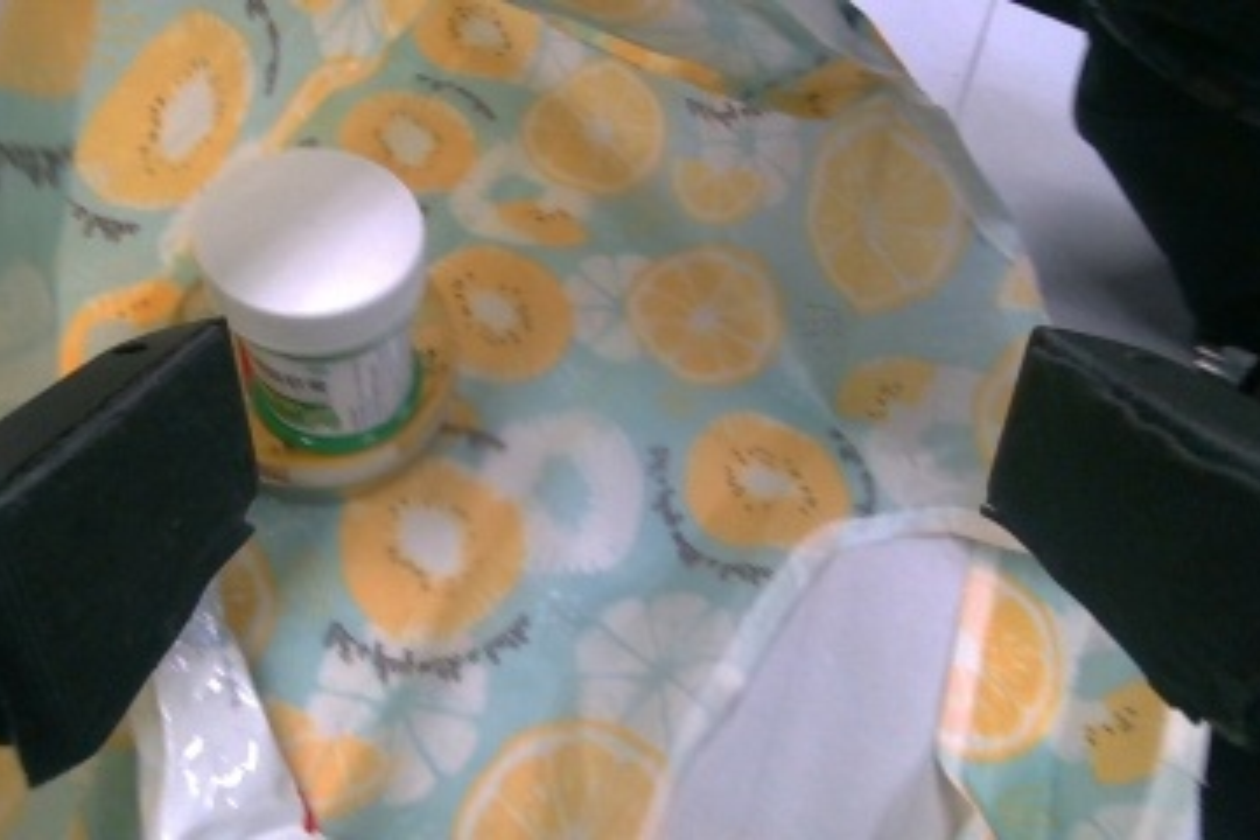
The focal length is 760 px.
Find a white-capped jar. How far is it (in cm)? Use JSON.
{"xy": [309, 229], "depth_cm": 13.8}
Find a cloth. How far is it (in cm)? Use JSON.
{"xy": [726, 264], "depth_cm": 24.3}
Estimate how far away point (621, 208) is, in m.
0.254
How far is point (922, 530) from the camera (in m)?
0.214
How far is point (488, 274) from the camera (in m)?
0.235
